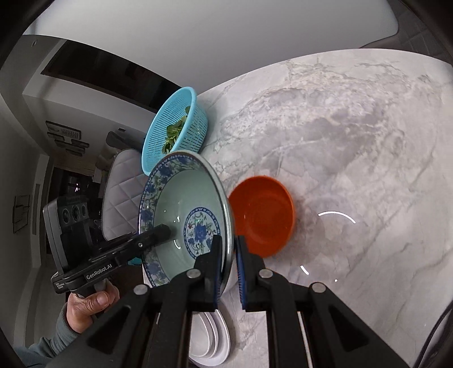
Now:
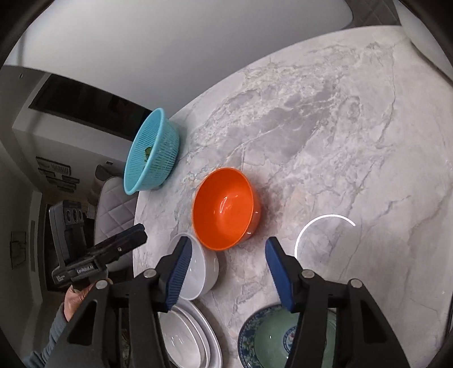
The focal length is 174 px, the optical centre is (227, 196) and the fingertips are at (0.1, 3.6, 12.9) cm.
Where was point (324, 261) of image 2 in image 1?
[341, 281]
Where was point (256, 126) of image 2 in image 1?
[297, 132]
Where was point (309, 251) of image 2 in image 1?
[330, 270]
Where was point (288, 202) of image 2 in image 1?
[320, 221]
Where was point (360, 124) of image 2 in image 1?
[400, 162]
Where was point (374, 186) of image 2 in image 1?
[398, 226]
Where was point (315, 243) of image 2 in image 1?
[336, 263]
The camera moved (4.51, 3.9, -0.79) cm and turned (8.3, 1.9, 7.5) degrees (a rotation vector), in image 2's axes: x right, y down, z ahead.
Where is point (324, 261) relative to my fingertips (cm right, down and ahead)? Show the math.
Same point in image 1: (341, 281)
Lens distortion: too large to triangulate
Depth by eye ~ 16.5 cm
Right of the camera ~ 11.1 cm
Down from the camera ~ 7.4 cm
From the fingertips = (right, down, depth) - fingertips = (11.1, 7.4, 16.5) - (0.1, 3.6, 12.9) = (11.0, 3.8, 3.6) cm
Would closing now pinch that exact spot? no
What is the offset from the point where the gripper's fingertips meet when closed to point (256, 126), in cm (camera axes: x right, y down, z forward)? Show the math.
Same point in image 1: (297, 132)
Lens distortion: too large to triangulate
Depth by eye ~ 27.7 cm
Right of the camera ~ 4.9 cm
Down from the camera ~ -12.0 cm
From the fingertips = (right, down, depth) - fingertips = (4.9, -12.0, 27.7) - (0.1, 3.6, 12.9) = (4.8, -15.6, 14.8) cm
Would closing now pinch that exact spot? no
